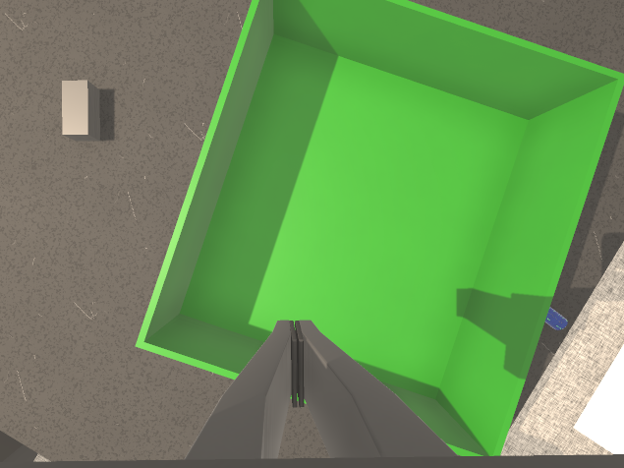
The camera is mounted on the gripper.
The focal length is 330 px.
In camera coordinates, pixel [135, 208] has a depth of 312 millimetres.
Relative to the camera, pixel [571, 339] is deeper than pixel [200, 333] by 1067 millimetres.
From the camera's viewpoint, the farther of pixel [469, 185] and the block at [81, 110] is pixel [469, 185].
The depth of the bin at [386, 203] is 336 millimetres.
